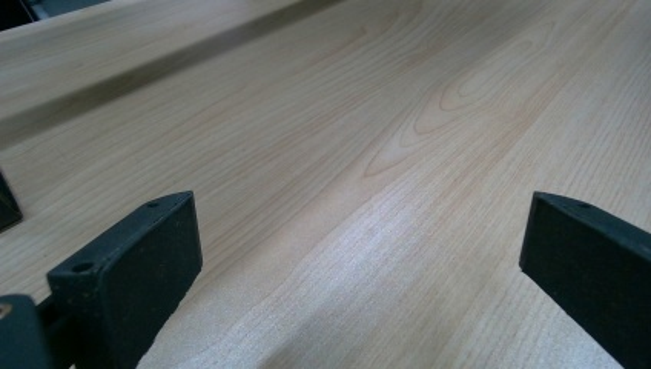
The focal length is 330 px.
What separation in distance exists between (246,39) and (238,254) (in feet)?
0.773

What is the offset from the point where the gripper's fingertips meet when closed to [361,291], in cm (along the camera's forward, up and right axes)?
(1.3, -3.3, 0.4)

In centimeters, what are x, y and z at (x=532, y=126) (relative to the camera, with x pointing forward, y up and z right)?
(18.9, 3.3, 11.7)

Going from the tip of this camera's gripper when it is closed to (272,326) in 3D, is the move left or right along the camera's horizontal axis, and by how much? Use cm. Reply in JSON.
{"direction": "left", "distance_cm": 2.9}

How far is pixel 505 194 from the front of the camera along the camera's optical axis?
0.155m

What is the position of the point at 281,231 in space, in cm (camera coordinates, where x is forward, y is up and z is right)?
(14.9, -2.1, -2.0)

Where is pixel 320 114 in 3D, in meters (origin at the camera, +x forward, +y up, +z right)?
(0.212, 0.045, -0.004)

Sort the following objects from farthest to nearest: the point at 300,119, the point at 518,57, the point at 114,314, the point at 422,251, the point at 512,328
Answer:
the point at 518,57, the point at 300,119, the point at 422,251, the point at 512,328, the point at 114,314

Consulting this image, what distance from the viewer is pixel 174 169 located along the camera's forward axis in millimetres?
185

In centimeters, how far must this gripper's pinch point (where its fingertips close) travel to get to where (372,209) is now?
4.3

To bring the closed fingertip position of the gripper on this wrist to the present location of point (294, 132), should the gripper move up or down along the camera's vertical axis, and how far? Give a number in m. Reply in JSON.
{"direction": "up", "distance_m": 0.039}

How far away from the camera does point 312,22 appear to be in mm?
324

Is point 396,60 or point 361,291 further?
point 396,60

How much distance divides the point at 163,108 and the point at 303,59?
11.3cm

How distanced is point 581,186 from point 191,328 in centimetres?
18.0

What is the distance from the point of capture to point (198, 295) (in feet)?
0.427

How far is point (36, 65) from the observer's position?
299mm

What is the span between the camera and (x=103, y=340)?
6.0 cm

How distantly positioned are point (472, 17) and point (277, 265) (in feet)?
0.969

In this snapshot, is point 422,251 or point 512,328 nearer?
point 512,328

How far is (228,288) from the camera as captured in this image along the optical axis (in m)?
0.132

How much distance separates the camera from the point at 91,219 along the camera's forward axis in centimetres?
16.3

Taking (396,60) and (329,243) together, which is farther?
(396,60)

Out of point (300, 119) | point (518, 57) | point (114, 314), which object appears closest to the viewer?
point (114, 314)

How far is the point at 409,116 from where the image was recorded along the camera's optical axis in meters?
0.204

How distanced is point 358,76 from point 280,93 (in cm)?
5.9

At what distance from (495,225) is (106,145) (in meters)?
0.222
